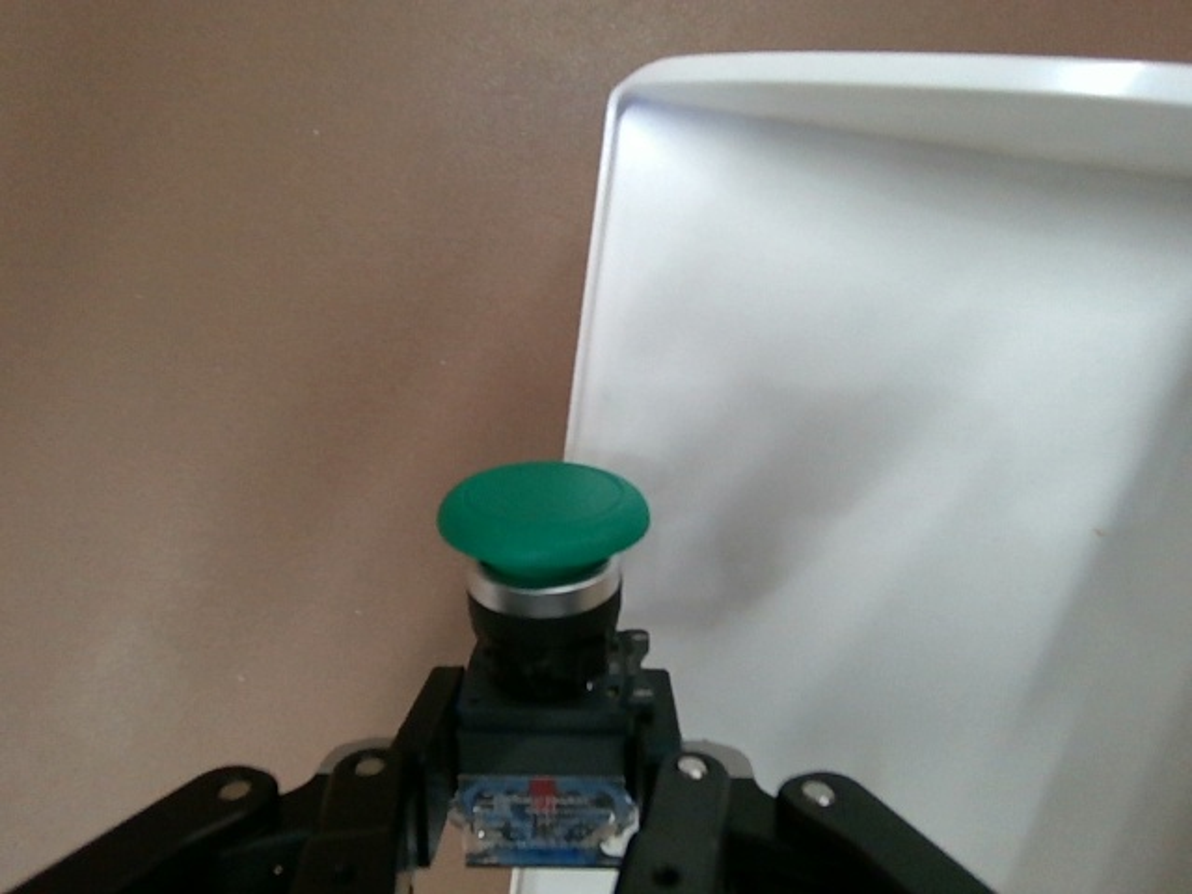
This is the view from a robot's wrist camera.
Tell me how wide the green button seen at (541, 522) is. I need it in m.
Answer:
0.037
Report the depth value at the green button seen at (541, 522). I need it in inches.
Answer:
5.0
